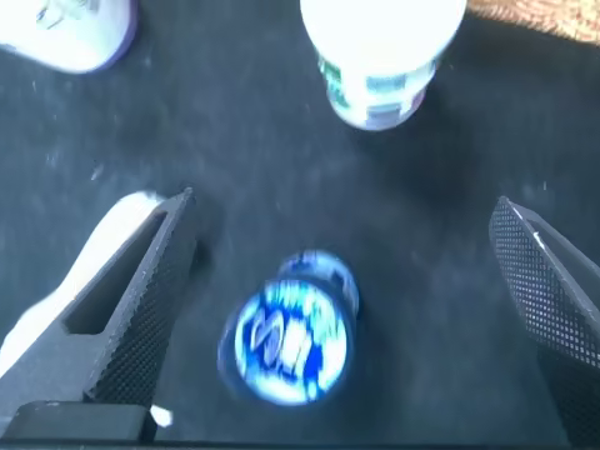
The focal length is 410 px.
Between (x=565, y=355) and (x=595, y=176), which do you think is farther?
(x=595, y=176)

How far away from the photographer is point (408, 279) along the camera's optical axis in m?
0.214

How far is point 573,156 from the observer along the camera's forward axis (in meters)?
0.197

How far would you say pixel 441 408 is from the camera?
0.703ft

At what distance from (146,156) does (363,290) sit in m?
0.145

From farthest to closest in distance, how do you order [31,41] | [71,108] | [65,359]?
[71,108]
[31,41]
[65,359]

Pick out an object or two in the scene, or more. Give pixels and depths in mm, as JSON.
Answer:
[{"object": "jar", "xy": [290, 338], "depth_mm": 147}]

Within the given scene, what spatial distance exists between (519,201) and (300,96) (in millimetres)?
127

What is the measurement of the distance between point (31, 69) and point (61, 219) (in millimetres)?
92

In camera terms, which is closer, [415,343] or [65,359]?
[65,359]

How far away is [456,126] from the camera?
0.206 meters

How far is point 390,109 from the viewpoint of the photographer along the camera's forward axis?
0.173 meters

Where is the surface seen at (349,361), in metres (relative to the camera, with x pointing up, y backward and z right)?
(-0.050, -0.146, 0.018)

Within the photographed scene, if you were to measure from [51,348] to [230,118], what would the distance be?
0.562 feet

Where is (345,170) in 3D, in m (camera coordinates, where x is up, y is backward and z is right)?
(0.029, -0.217, 0.025)

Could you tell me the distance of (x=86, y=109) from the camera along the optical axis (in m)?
0.243

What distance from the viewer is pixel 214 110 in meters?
0.229

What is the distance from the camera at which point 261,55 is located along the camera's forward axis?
0.730ft
